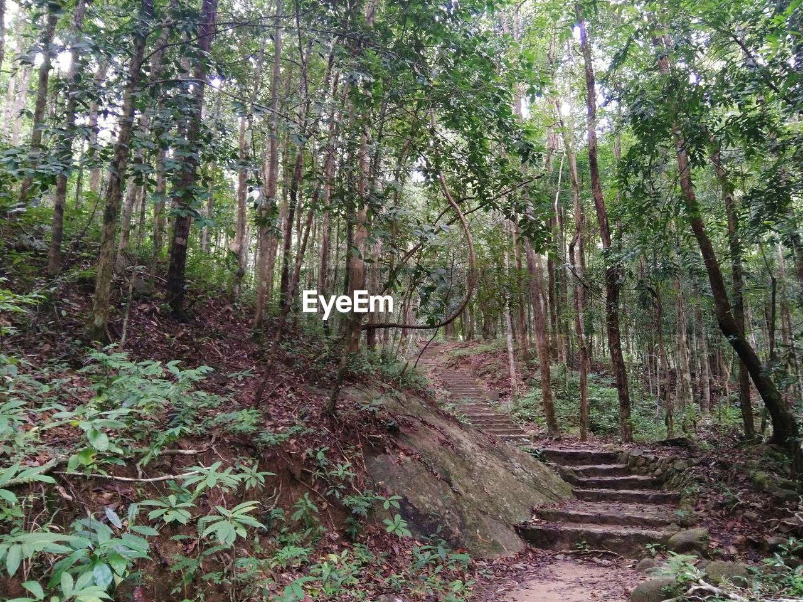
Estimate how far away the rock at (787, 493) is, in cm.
656.2
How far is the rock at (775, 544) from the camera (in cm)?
573.4
